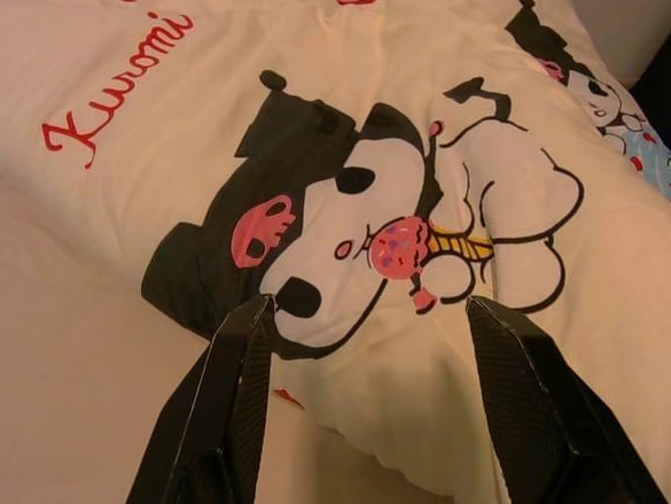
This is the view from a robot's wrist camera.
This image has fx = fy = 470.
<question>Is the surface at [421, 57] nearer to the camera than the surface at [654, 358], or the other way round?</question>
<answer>the surface at [654, 358]</answer>
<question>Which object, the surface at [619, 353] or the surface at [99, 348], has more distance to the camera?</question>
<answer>the surface at [99, 348]</answer>
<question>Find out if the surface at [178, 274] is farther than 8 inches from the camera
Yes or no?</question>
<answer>yes</answer>
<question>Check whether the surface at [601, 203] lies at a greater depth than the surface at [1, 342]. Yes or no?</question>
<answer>no</answer>
